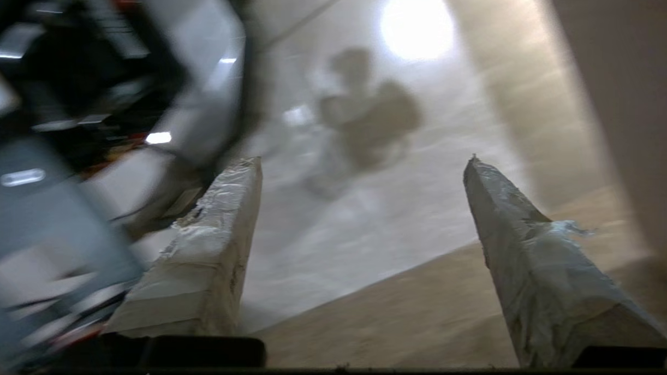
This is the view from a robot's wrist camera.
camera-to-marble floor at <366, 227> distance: 72.1 centimetres
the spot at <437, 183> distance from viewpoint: 67.7 centimetres
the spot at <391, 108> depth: 64.3 centimetres
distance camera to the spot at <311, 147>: 68.7 centimetres
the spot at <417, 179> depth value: 67.6 centimetres
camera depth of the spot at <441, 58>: 60.2 centimetres
